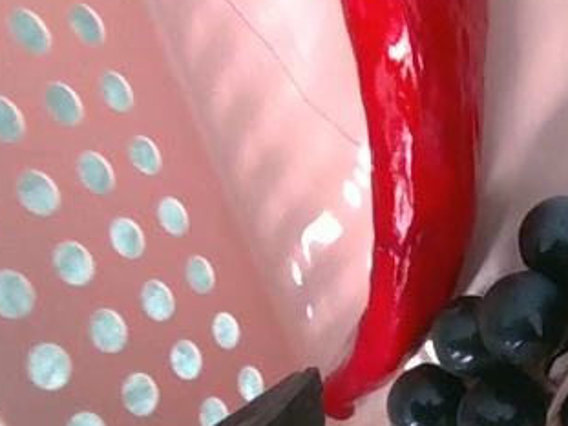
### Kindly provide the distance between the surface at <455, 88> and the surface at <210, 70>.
68mm

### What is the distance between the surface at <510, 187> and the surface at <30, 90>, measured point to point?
99mm

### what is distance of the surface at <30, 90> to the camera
171mm

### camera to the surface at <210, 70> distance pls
201mm

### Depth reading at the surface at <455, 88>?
155mm

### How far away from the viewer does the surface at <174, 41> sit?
200mm

